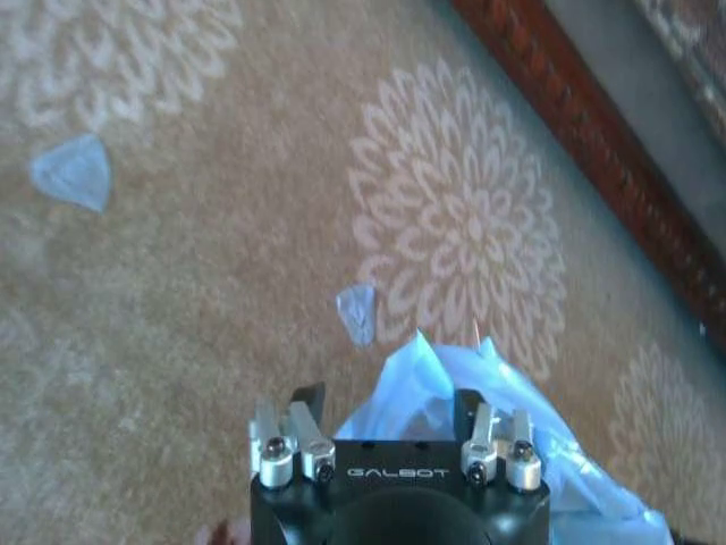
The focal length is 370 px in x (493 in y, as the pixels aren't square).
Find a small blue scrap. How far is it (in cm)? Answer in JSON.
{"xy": [355, 310], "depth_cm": 45.6}
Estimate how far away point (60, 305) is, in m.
0.315
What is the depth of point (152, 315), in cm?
34.8
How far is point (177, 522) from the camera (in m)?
0.327
